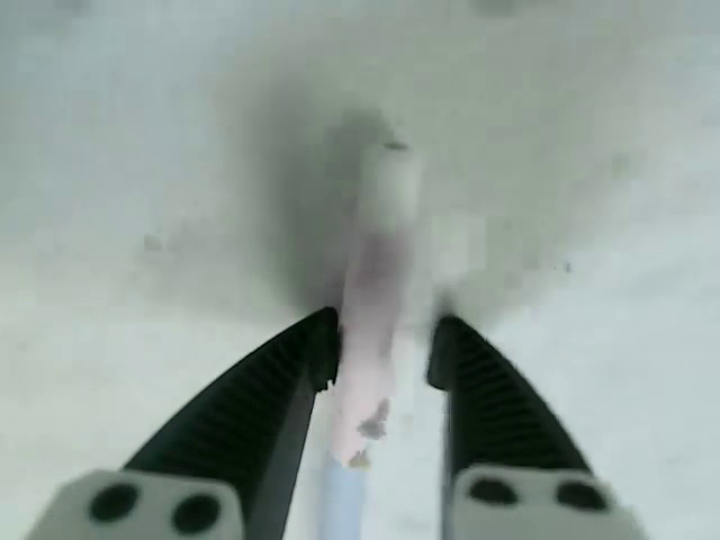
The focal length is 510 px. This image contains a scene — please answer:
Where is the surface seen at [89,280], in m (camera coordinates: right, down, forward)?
(-0.078, 0.003, 0.142)

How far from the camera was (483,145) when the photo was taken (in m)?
0.12

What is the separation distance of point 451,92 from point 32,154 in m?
0.10

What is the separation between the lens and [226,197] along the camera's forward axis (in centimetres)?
13.0

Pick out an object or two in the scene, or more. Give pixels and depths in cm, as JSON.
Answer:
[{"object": "pale pink pen", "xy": [377, 259], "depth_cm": 13.2}]

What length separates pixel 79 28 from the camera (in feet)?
0.37

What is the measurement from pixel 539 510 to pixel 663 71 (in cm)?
9.7

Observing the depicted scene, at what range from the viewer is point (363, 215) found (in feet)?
0.42

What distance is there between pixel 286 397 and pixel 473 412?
37 millimetres

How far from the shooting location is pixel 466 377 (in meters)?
0.11

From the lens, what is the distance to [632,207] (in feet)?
0.42

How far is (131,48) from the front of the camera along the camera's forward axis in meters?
0.11

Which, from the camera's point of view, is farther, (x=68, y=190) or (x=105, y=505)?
(x=68, y=190)

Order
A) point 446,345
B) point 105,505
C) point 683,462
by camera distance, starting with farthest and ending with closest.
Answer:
point 683,462 → point 446,345 → point 105,505

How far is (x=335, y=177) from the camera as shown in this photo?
4.97 inches

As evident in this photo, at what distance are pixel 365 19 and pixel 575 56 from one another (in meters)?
0.05

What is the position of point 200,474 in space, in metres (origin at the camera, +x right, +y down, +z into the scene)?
(-0.028, 0.034, 0.084)

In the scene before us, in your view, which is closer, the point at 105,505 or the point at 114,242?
the point at 105,505
